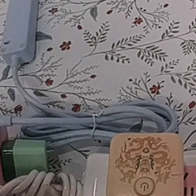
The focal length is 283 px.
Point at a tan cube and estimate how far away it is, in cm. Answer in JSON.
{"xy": [145, 169], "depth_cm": 19.6}
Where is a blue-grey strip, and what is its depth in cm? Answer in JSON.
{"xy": [21, 20], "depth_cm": 39.8}
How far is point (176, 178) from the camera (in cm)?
18.8
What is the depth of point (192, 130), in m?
0.296
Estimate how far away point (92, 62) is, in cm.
36.9
